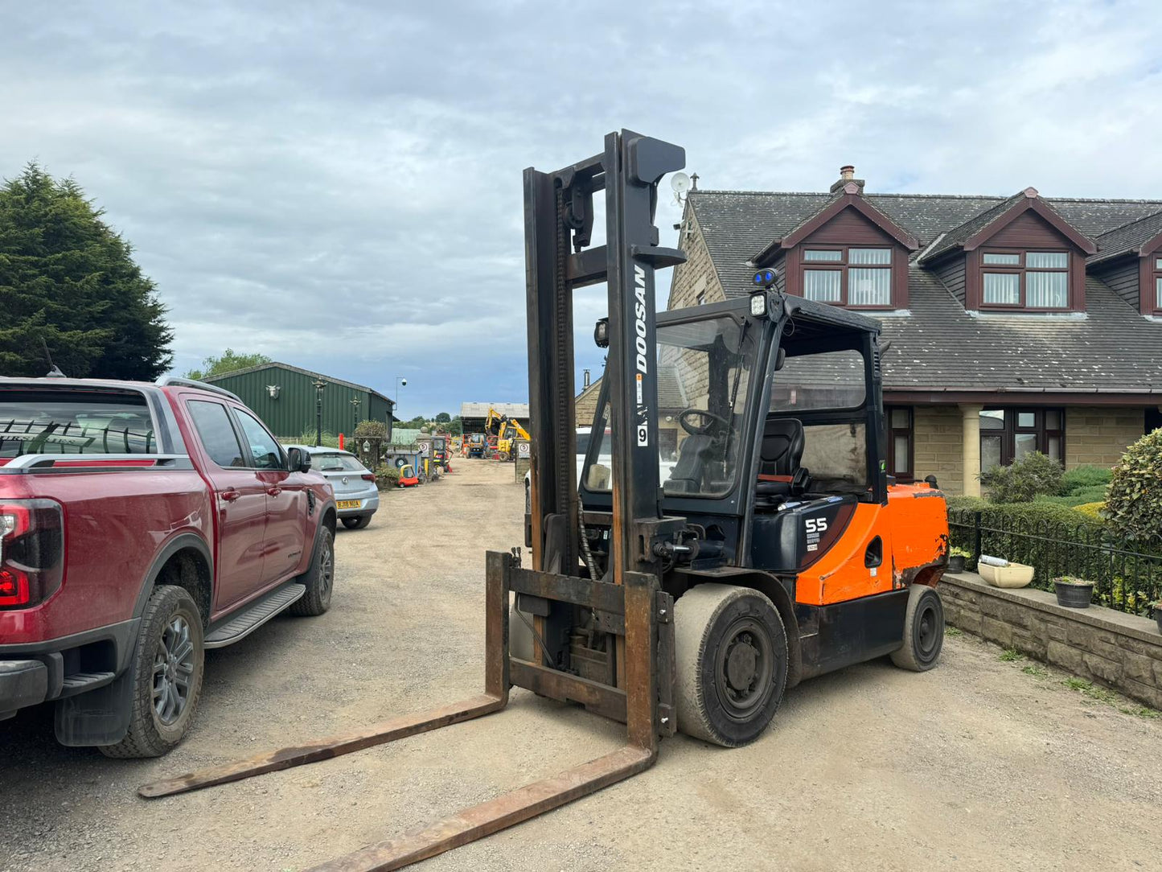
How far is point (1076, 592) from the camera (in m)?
6.254
